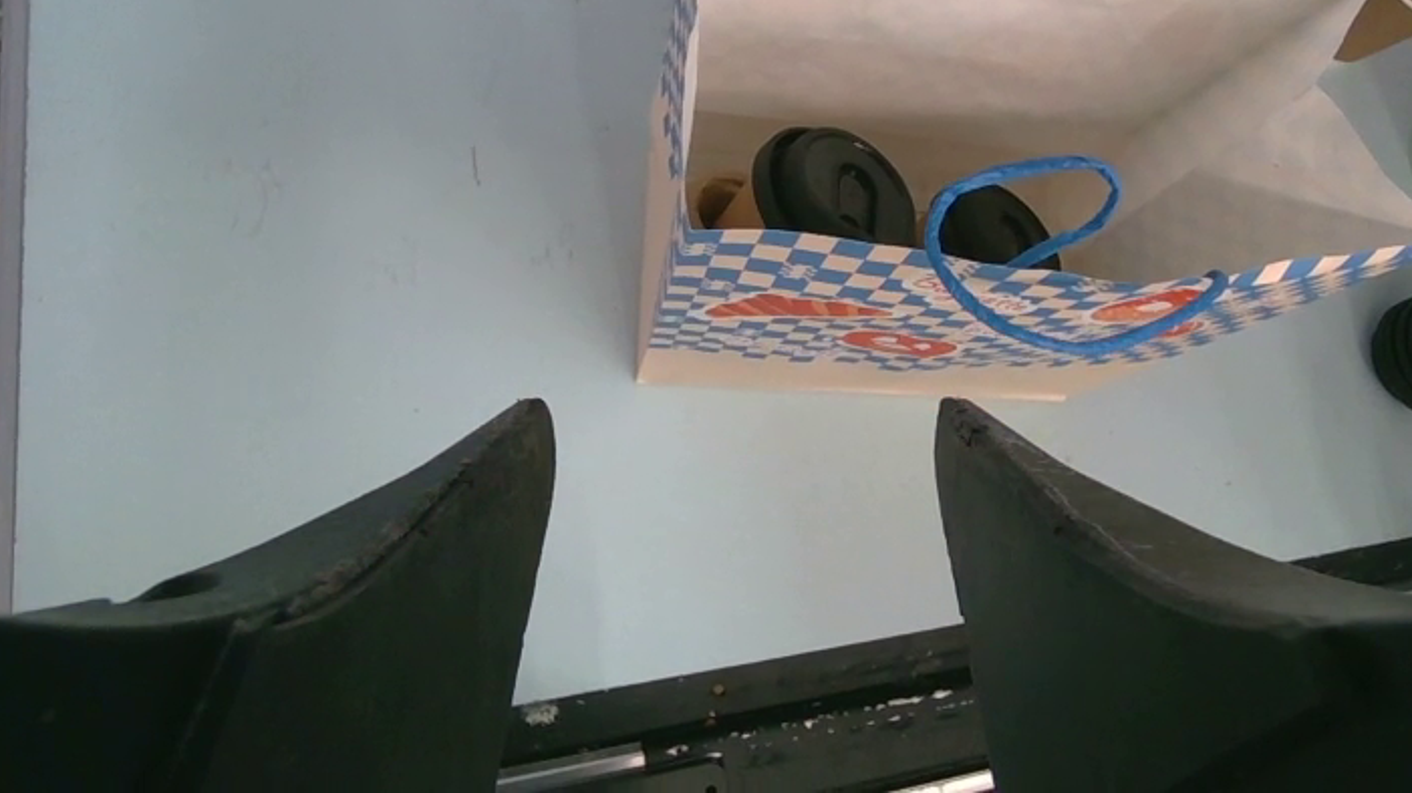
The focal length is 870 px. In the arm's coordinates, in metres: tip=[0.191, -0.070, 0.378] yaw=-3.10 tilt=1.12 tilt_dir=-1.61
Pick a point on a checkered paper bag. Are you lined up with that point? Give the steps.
Checkered paper bag: at (1016, 17)
Going straight down, the gripper lands at: (636, 488)
Gap right in the image ≈ 0.161 m
Gap up in the image ≈ 0.210 m
Image right, in the arm's axes = (cos(yaw), sin(yaw)) = (cos(-3.10), sin(-3.10)) = (-0.999, -0.042)
Image up, in the arm's axes = (-sin(yaw), cos(yaw)) = (0.042, -0.999)
Move = gap right × image right + gap up × image up = 0.161 × (-0.999, -0.042) + 0.210 × (0.042, -0.999) = (-0.152, -0.217) m
Goal = tip + move = (0.191, -0.070) + (-0.152, -0.217) = (0.039, -0.287) m
Distance to move = √((-0.152)² + (-0.217)²) = 0.265 m
Lined up (within 0.02 m)? 0.265 ≥ 0.02, so no
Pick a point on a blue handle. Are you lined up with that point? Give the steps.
Blue handle: at (1082, 349)
Going straight down, the gripper lands at: (636, 488)
Gap right in the image ≈ 0.180 m
Gap up in the image ≈ 0.054 m
Image right, in the arm's axes = (cos(yaw), sin(yaw)) = (cos(-3.10), sin(-3.10)) = (-0.999, -0.042)
Image up, in the arm's axes = (-sin(yaw), cos(yaw)) = (0.042, -0.999)
Move = gap right × image right + gap up × image up = 0.180 × (-0.999, -0.042) + 0.054 × (0.042, -0.999) = (-0.178, -0.062) m
Goal = tip + move = (0.191, -0.070) + (-0.178, -0.062) = (0.013, -0.132) m
Distance to move = √((-0.178)² + (-0.062)²) = 0.188 m
Lined up (within 0.02 m)? 0.188 ≥ 0.02, so no
